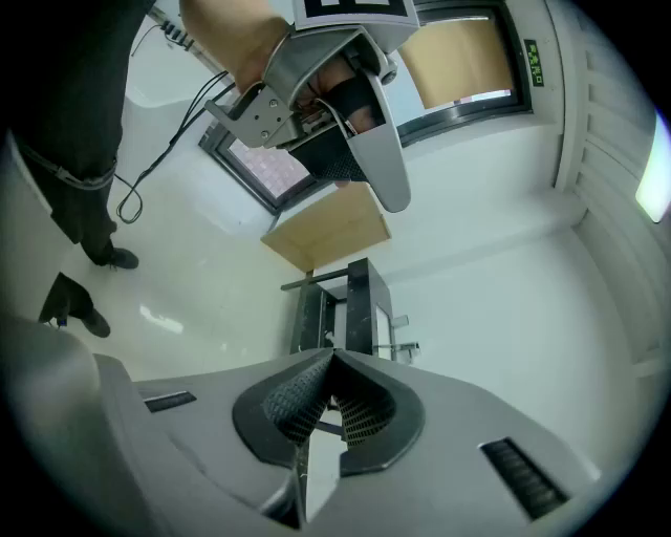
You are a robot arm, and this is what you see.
Range to the table at column 358, row 304 (centimeters)?
103.3 centimetres
How far away does the point at column 210, row 205 sit from the point where this was shot (centimeters)?
124.3 centimetres
Which is at less depth: the point at column 215, row 246 or the point at column 396, row 152?
The point at column 396, row 152
Kindly provide the distance between the table at column 358, row 304 and the point at column 209, row 223. (in centimeters)
147.7 centimetres
Work out how far the point at column 474, row 302 is from the camera's viewpoint. (in centimeters)
104.3 centimetres
Need depth of the point at column 417, row 343 from the camera. (in centimeters)
108.1 centimetres
How far is the point at column 420, row 264 away from the point at column 474, row 302 (centimeters)?
56.1 centimetres
At what distance from the camera does the point at column 209, row 223 appear (centimeters)?
121.0 centimetres
